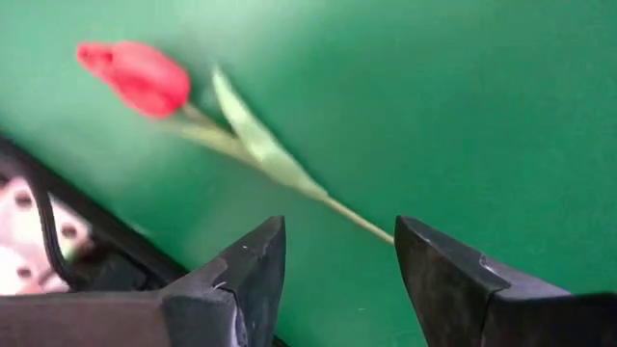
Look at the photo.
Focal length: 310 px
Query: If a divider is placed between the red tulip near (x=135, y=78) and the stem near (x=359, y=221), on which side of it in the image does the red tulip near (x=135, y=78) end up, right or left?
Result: left
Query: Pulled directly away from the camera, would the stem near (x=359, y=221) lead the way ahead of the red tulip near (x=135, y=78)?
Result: yes
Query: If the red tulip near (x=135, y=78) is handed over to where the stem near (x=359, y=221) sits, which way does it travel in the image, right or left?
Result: right
